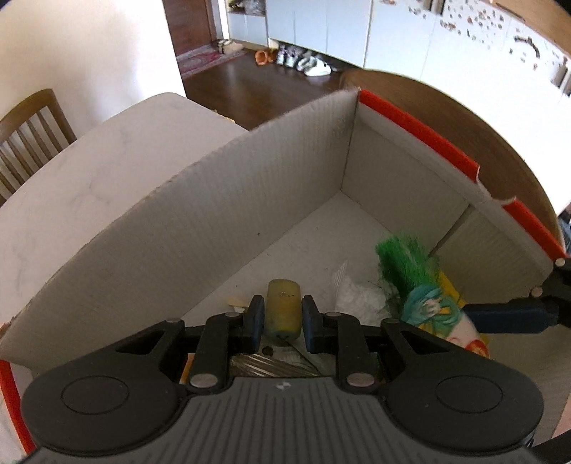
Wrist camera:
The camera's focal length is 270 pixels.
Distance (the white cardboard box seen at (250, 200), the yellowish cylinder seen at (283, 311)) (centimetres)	6.6
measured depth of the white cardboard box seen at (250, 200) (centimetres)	15.2
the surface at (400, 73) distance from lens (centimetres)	132.8
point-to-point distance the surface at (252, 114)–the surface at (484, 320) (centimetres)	167.0
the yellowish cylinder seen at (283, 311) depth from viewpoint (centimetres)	15.2
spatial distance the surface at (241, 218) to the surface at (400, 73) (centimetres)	173.4
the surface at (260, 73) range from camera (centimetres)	183.2
